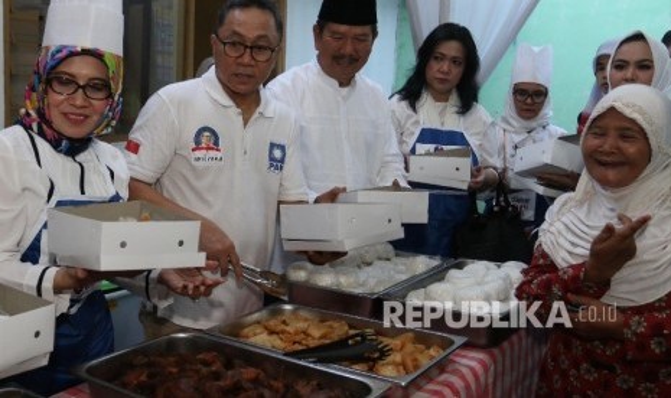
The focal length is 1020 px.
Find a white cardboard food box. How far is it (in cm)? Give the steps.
Position in the image: (123, 237)
Endpoints: (49, 232), (198, 241)
Apparent span = sqrt((198 - 49)^2 + (241 - 232)^2) = 149 px
True span ≈ 24.1 cm
Depth = focal length * true span / apparent span = 1020 * 24.1 / 149 = 165.0 cm
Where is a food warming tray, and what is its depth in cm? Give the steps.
Position in the image: (357, 325)
Endpoints: (209, 330), (449, 354)
Apparent span = sqrt((449 - 209)^2 + (354 - 330)^2) = 241 px
True span ≈ 45.3 cm
Depth = focal length * true span / apparent span = 1020 * 45.3 / 241 = 191.7 cm
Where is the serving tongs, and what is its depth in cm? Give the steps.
Position in the image: (345, 349)
Endpoints: (286, 355), (388, 346)
Apparent span = sqrt((388 - 286)^2 + (355 - 346)^2) = 102 px
True span ≈ 18.6 cm
Depth = focal length * true span / apparent span = 1020 * 18.6 / 102 = 186.0 cm
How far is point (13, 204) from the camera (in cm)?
172.9
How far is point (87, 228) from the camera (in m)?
1.606
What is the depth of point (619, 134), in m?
1.932
